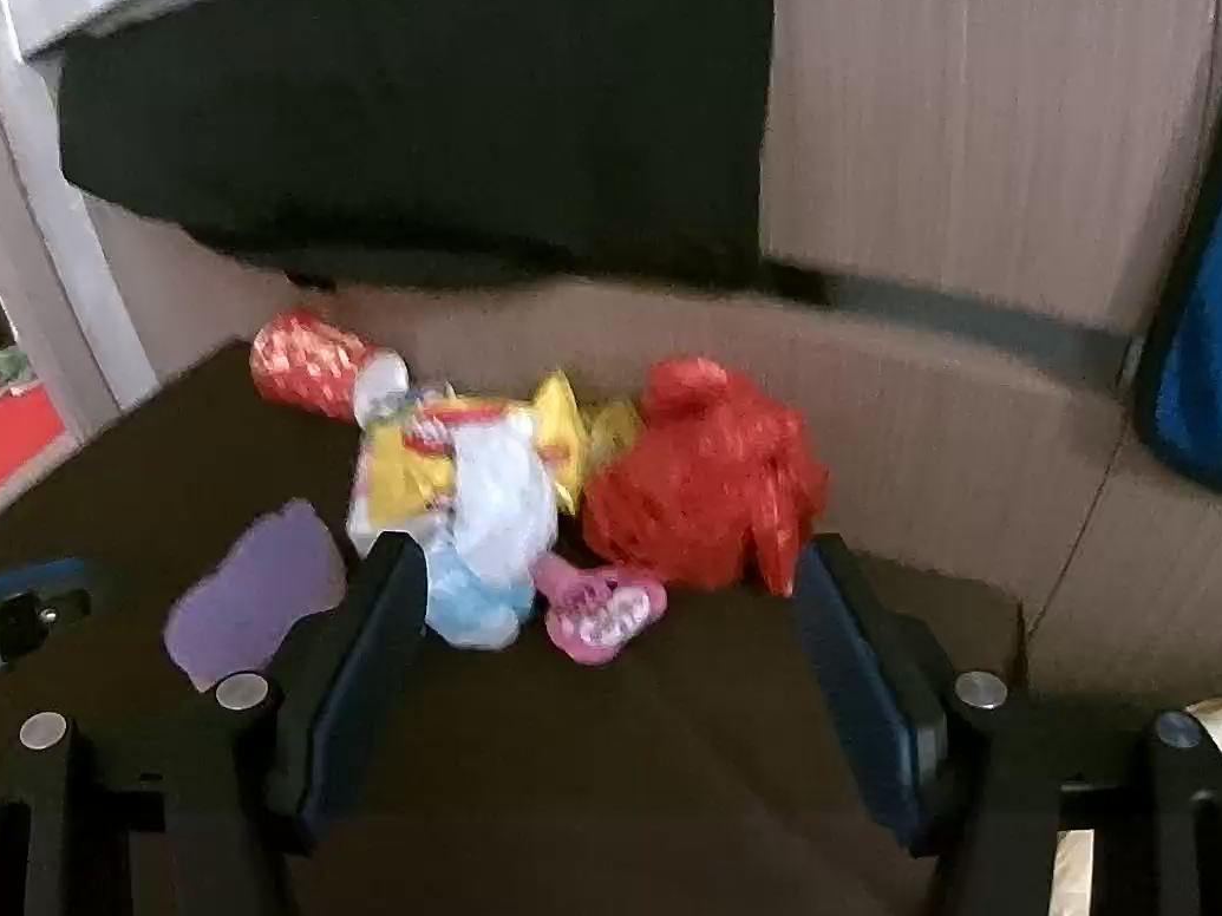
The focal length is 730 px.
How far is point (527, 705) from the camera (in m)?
0.276
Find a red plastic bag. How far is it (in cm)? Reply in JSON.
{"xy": [720, 482], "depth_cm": 27.3}
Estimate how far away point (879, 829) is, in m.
0.213
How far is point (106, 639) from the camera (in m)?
0.299
